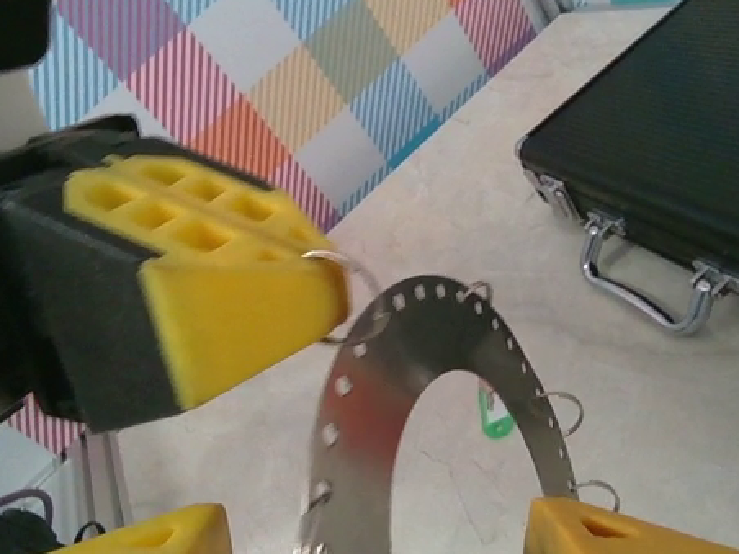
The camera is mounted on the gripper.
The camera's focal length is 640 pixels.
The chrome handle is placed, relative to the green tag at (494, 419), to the right in this shot.
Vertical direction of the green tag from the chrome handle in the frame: down
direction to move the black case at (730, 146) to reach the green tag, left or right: left
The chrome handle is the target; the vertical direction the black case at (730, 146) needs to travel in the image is down.
